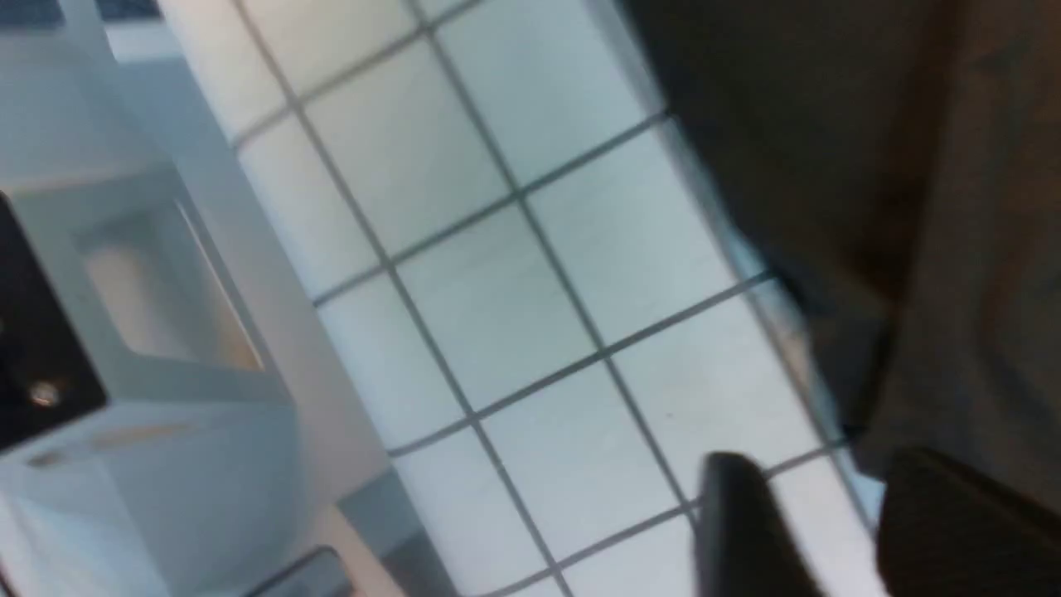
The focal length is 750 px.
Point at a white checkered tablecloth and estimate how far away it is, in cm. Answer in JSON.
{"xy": [514, 315], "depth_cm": 20.6}
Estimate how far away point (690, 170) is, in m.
0.195
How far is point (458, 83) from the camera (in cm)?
19.9
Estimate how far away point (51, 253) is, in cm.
23.5
